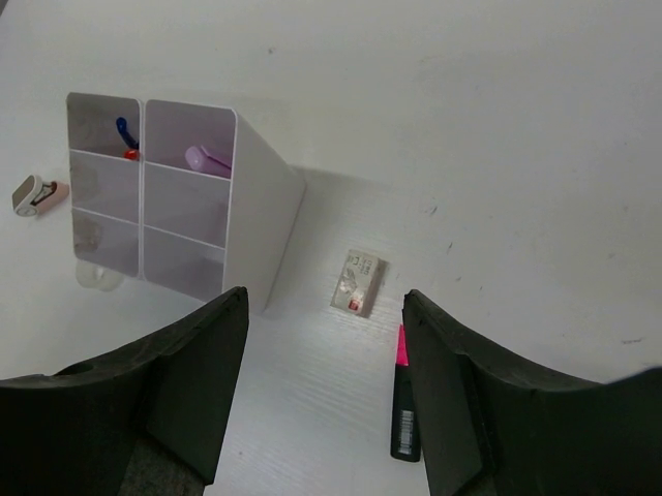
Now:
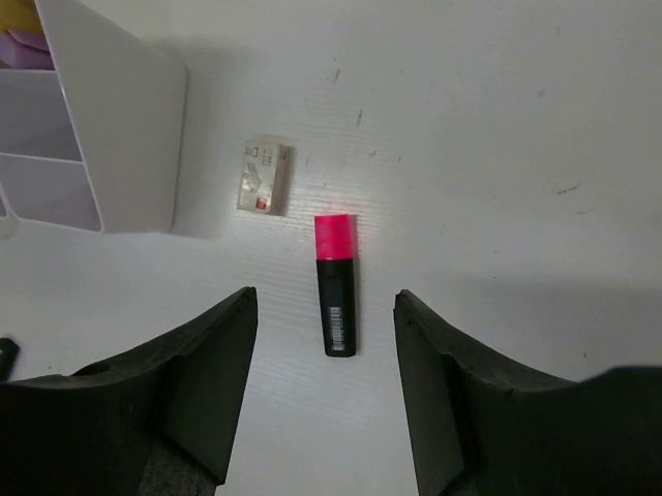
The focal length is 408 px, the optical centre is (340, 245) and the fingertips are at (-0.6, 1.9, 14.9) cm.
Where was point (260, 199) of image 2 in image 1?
[353, 301]
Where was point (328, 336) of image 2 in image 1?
[396, 437]
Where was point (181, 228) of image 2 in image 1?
[271, 313]
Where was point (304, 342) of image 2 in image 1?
[371, 440]
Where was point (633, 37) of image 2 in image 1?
out of view
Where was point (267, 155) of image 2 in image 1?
[366, 265]
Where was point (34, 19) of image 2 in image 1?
[221, 141]
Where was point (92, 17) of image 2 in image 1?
[261, 144]
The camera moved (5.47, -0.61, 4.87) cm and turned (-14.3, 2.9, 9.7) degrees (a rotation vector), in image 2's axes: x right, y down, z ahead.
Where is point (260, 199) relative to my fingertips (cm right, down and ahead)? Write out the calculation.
In image 1: (353, 301)
Lens distortion: small
Corrected for the turn = (353, 301) rotated by (14.3, -2.9, -9.7) degrees = (333, 198)
Disparity in x = 333 − 260 = 73 px
Pixels from centre = 333 − 340 = -7 px
Depth = (focal length × move right − pixels from centre × move ahead) / disparity = (408 × 5.47 − (-7) × 4.87) / 73 = (2231.76 − (-34.09)) / 73 = 2265.85 / 73 = 31.0 cm
Right of the camera = (x − centre x) × depth / focal length = (260 − 340) × 31.0 / 408 = -6.1 cm
Down from the camera = (y − centre y) × depth / focal length = (199 − 245) × 31.0 / 408 = -3.5 cm
From the fingertips = (right, down, depth) − fingertips = (-6.1, -3.5, 31.0) − (-0.6, 1.9, 14.9) = (-5.5, -5.4, 16.1) cm
If I closed now, would that point be between the fingertips? no
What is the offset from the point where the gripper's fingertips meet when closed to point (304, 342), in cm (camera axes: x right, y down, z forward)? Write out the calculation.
In image 1: (371, 440)
Lens distortion: small
Corrected for the turn = (371, 440) rotated by (14.3, -2.9, -9.7) degrees = (370, 321)
Disparity in x = 370 − 304 = 66 px
Pixels from centre = 370 − 340 = 30 px
Depth = (focal length × move right − pixels from centre × move ahead) / disparity = (408 × 5.47 − 30 × 4.87) / 66 = (2231.76 − 146.1) / 66 = 2085.66 / 66 = 31.6 cm
Right of the camera = (x − centre x) × depth / focal length = (304 − 340) × 31.6 / 408 = -2.8 cm
Down from the camera = (y − centre y) × depth / focal length = (342 − 245) × 31.6 / 408 = 7.5 cm
From the fingertips = (right, down, depth) − fingertips = (-2.8, 7.5, 31.6) − (-0.6, 1.9, 14.9) = (-2.2, 5.6, 16.7) cm
If I closed now, would that point be between the fingertips? no
